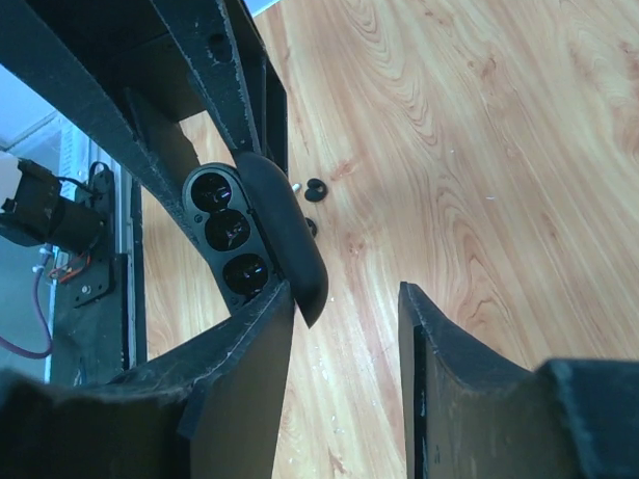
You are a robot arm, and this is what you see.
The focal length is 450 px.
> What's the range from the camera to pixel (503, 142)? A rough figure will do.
40 centimeters.
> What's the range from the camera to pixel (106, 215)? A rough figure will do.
64 centimeters.
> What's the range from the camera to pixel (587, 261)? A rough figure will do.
33 centimeters.
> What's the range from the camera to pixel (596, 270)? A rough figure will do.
33 centimeters.
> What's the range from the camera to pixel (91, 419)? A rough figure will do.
5 centimeters.
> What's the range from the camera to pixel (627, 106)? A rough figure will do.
36 centimeters.
